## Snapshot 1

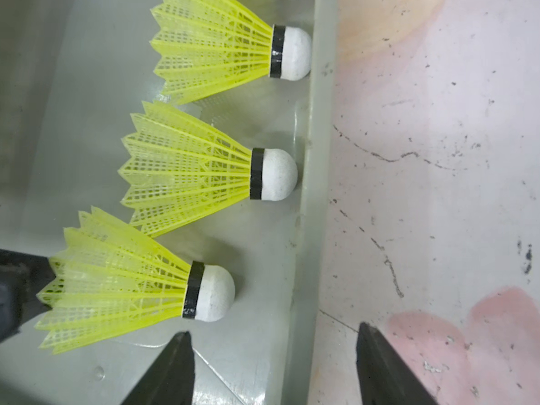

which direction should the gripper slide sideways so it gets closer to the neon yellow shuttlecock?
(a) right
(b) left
(b) left

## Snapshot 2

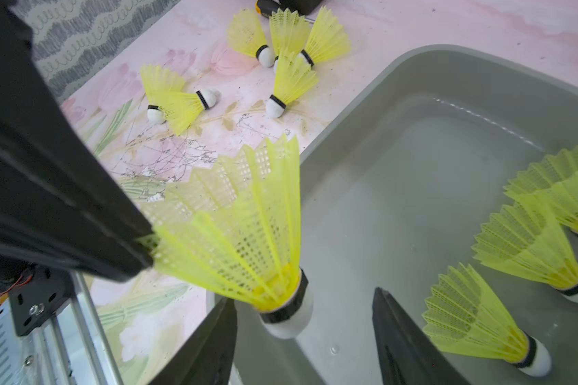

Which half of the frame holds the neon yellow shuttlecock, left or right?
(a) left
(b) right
(b) right

